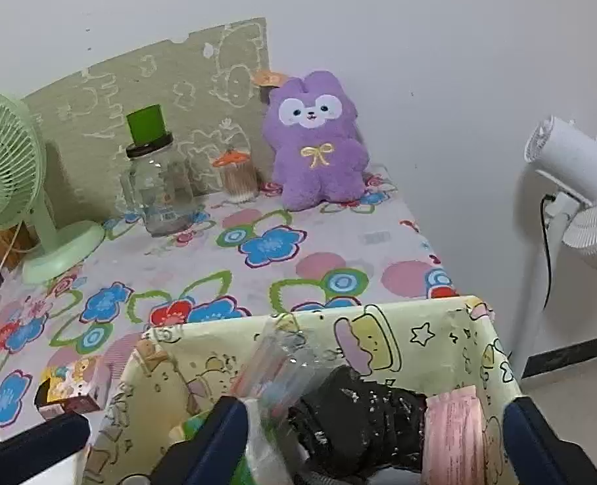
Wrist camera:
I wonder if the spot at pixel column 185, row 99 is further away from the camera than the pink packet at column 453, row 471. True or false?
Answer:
true
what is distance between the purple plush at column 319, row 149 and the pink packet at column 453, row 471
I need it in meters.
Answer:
0.452 meters
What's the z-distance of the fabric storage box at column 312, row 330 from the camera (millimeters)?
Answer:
209 millimeters
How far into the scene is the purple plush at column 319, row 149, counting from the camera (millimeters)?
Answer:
541 millimeters
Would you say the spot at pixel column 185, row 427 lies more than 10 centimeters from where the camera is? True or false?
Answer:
true
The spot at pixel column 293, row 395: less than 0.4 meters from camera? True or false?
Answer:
true
